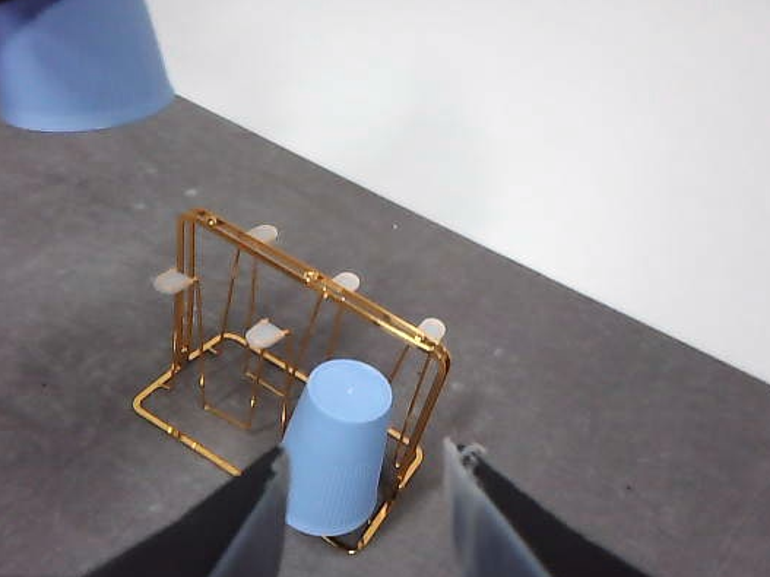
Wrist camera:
fingers to the racked cup at (335, 447) forward along the tool axis (centimeters) ... 25.3
gripper lateral delta to the racked cup at (335, 447) (centimeters; count right as positive) ... -2.8
